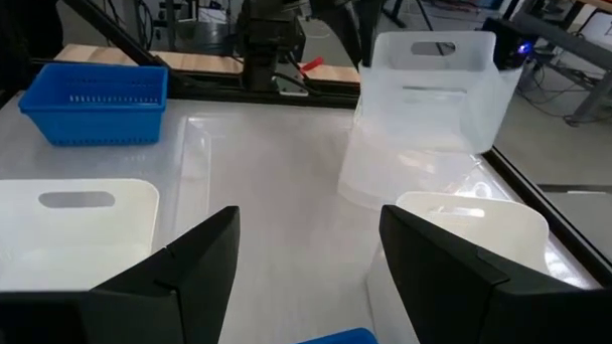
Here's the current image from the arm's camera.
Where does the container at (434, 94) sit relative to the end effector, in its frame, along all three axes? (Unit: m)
0.127 m right, 0.013 m up and 0.217 m forward

